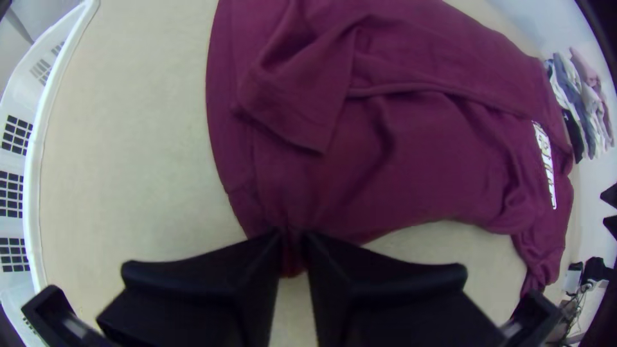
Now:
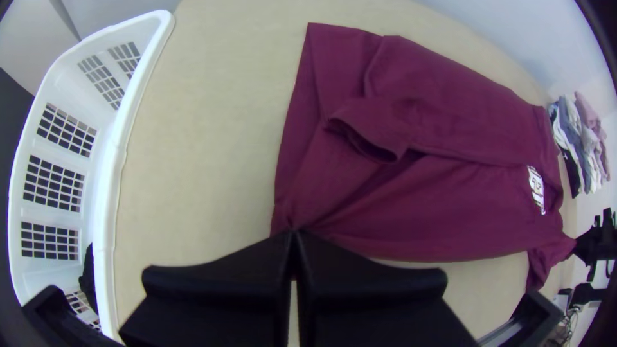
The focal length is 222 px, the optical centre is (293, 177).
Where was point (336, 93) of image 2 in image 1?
[245, 24]
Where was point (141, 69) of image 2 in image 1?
[59, 58]
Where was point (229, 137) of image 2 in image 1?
[117, 106]
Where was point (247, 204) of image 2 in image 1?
[130, 185]
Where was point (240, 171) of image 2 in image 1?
[124, 144]
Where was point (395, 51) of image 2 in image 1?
out of view
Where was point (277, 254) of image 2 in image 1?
on the gripper
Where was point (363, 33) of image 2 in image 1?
out of view
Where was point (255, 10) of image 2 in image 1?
out of view
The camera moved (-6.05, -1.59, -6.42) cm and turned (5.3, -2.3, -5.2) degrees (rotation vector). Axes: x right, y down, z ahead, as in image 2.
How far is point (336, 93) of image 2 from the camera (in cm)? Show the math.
In image 1: (245, 24)
Lens distortion: too large to triangulate
Estimated depth: about 20.0 cm
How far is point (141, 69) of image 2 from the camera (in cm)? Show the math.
In image 1: (59, 58)
Lens distortion: too large to triangulate
Estimated depth: about 19.0 cm
